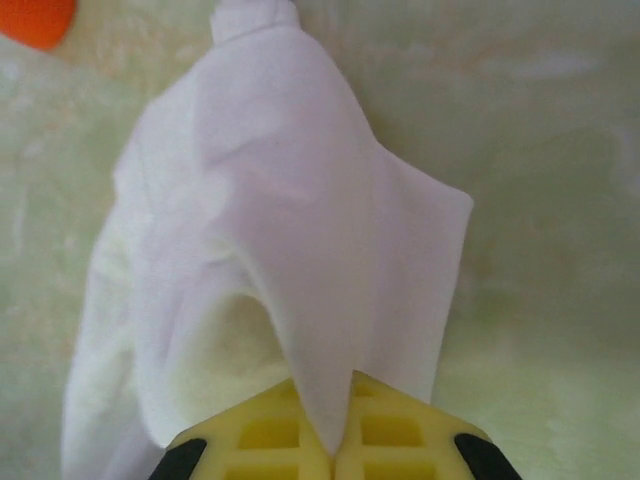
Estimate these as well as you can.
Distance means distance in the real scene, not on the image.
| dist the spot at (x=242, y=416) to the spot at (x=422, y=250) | 75 millimeters. |
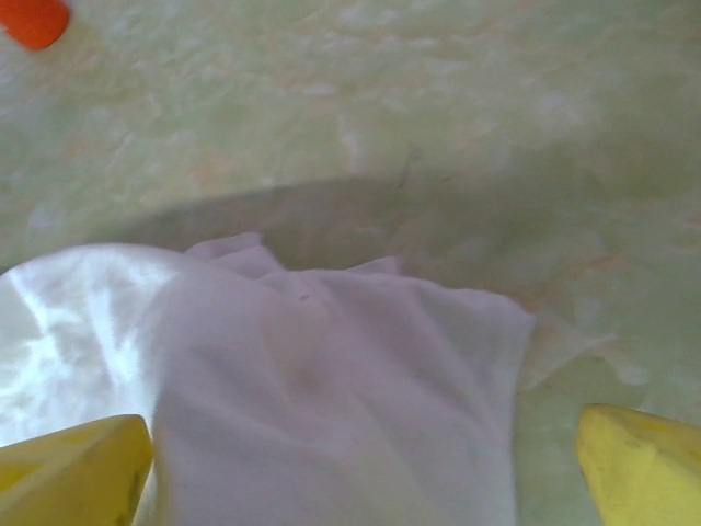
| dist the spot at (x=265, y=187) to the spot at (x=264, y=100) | 64 millimeters. |
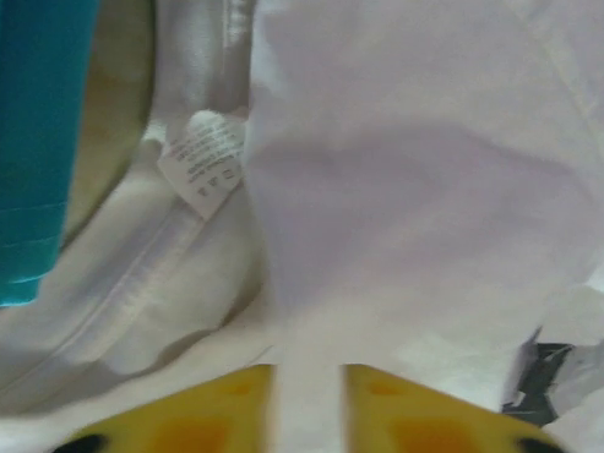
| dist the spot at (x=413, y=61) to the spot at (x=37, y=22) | 113 millimeters. |
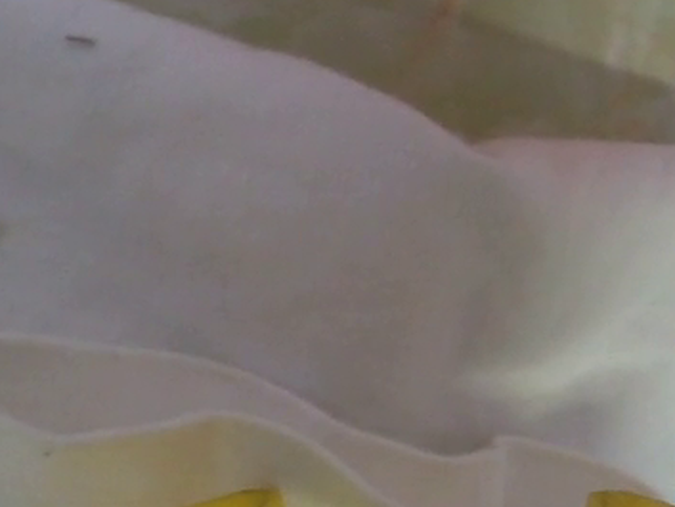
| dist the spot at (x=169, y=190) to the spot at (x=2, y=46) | 28 millimeters. |
